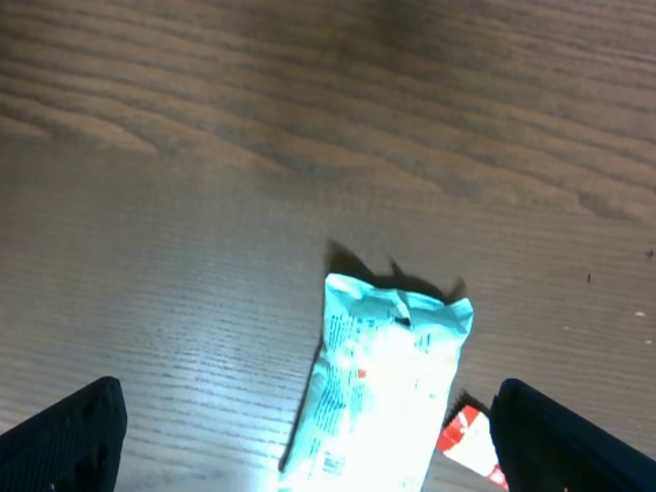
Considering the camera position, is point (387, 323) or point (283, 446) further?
point (283, 446)

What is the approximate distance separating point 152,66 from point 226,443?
8.70 inches

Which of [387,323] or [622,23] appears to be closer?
[387,323]

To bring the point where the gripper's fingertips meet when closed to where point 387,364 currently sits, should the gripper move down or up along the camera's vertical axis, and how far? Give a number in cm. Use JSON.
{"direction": "down", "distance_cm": 2.8}

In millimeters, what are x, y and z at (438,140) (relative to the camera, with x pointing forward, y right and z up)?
(254, 62, 60)

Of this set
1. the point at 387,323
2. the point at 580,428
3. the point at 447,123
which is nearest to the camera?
the point at 580,428

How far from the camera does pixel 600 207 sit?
10.35 inches

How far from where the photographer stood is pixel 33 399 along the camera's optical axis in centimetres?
25.1

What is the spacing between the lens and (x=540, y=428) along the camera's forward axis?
0.078 meters

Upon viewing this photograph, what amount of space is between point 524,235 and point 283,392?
16.7 cm

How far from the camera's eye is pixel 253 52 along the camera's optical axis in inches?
9.57

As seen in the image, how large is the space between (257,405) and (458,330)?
4.83 inches

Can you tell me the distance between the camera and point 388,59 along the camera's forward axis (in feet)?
0.814

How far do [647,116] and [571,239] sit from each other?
0.266 ft

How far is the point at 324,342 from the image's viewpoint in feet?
0.790

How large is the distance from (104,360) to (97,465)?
0.190m

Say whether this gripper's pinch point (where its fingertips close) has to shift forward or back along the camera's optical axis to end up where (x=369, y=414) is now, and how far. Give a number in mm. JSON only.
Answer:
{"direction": "forward", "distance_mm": 144}

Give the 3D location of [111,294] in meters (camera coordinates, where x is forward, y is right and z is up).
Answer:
(0.248, -0.125, -0.028)

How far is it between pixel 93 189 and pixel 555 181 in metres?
0.263

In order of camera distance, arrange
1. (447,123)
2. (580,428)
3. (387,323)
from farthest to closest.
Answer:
(447,123) > (387,323) > (580,428)

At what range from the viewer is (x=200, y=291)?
0.826ft

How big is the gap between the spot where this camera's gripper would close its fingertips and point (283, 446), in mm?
189

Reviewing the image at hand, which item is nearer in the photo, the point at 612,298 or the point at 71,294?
the point at 71,294

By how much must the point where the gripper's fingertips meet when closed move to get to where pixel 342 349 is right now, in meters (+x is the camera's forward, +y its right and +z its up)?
(0.139, 0.013, -0.020)

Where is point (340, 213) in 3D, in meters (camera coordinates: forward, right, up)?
(0.253, 0.007, 0.018)

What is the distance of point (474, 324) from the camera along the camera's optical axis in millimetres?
264

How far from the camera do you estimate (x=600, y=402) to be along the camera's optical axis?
272 millimetres
